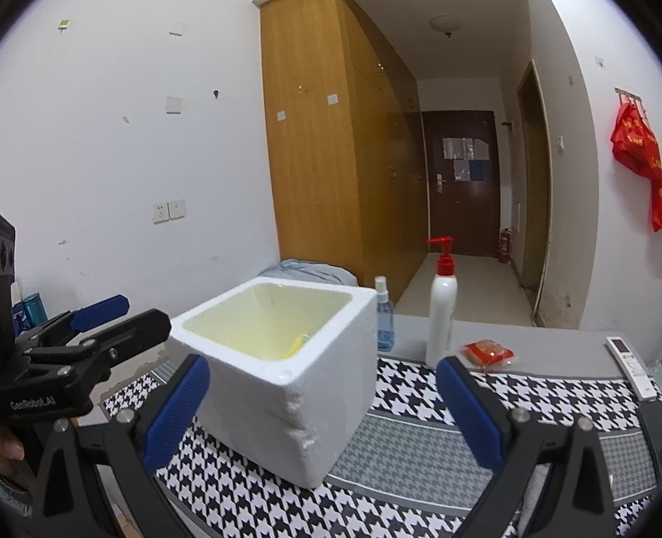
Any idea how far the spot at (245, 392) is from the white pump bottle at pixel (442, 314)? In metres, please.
I get 0.282 metres.

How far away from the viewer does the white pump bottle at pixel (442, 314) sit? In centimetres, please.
Depth: 35.7 centimetres.

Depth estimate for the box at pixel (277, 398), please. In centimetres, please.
Depth: 16.7 centimetres.

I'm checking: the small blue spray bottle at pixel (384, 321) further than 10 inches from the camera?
yep

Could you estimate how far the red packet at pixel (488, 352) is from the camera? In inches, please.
The camera is 14.3 inches from the red packet at pixel (488, 352).

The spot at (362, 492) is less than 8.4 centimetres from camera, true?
nope

